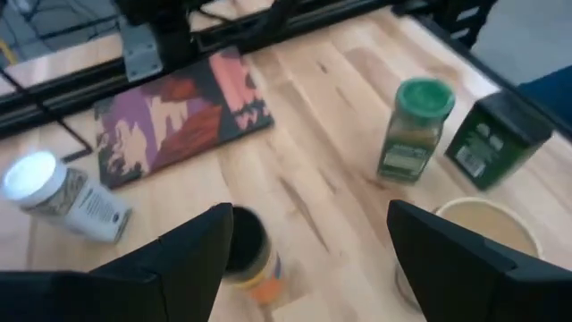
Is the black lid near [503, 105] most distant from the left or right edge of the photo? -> left
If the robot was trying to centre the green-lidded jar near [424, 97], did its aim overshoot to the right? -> no
